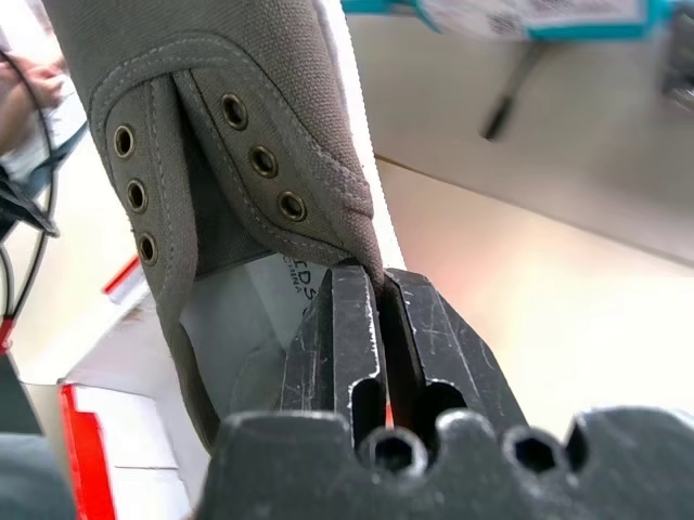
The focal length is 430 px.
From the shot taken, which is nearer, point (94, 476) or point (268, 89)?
point (268, 89)

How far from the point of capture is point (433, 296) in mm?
79

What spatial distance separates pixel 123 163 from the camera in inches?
4.07

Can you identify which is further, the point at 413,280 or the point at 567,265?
the point at 567,265

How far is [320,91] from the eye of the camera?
0.09 metres

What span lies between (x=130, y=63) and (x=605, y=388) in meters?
0.21

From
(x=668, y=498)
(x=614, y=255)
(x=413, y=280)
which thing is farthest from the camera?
(x=614, y=255)

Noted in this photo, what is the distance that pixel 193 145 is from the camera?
0.10 m

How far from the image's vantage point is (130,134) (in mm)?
98

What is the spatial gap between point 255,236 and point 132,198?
1.25 inches

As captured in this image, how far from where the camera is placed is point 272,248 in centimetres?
10.9

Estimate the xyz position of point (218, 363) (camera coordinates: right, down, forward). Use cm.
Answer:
(-3.6, 3.1, 12.5)

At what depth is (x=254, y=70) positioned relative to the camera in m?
0.09

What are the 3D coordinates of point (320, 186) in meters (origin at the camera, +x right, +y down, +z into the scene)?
(-0.004, -0.015, 0.090)

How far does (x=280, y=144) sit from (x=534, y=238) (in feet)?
0.58

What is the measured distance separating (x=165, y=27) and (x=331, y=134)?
0.143 feet

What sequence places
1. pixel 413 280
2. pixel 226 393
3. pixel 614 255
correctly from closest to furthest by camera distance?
pixel 413 280 < pixel 226 393 < pixel 614 255

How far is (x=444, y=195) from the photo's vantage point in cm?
26.0

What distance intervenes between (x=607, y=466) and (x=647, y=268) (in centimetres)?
19.2

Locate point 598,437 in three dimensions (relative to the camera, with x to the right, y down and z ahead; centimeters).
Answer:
(2.8, 2.0, 4.7)

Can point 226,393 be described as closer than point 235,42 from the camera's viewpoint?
No

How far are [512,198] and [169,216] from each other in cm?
19.7

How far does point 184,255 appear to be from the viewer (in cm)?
10.4
